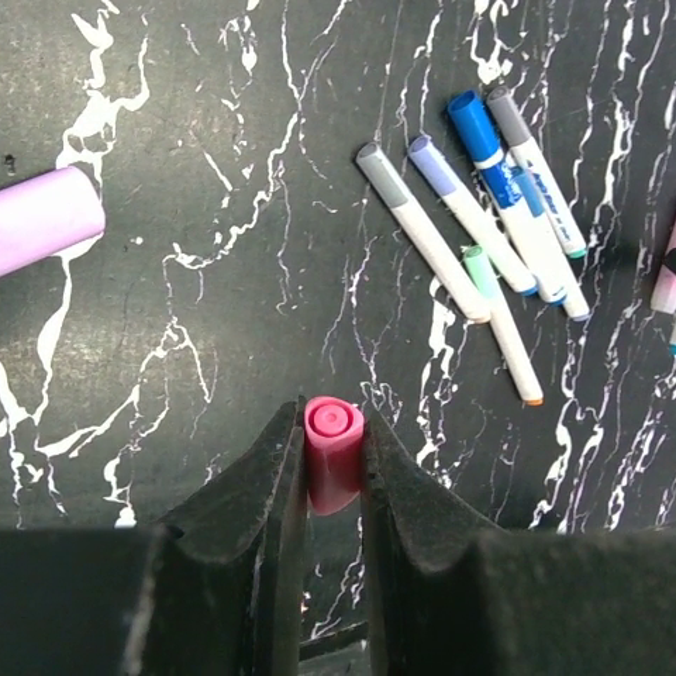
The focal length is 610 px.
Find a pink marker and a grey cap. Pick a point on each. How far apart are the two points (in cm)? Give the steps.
Pink marker: pixel (334, 423), depth ≈ 12.8 cm
Grey cap: pixel (504, 111), depth ≈ 30.8 cm
Difference in the image plane ≈ 15.9 cm
Depth difference = 30.8 − 12.8 = 18.0 cm
Total distance = √(difference in the image plane² + depth difference²) = √(15.9² + 18.0²) = 24.0 cm
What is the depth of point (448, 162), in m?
0.31
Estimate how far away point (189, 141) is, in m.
0.23
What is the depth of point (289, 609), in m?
0.09
